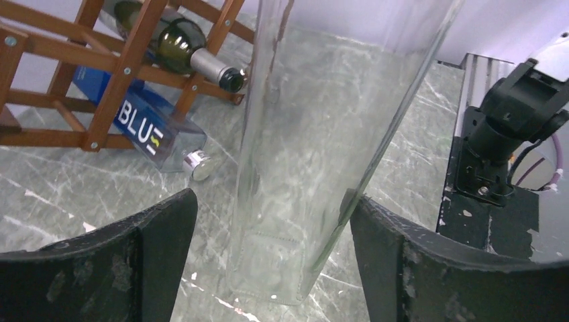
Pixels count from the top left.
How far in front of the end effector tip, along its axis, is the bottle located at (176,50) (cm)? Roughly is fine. 26 cm
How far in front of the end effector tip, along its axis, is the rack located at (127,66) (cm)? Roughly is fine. 22 cm
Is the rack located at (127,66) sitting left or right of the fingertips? Left
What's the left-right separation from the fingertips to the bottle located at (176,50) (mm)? Left 131 mm
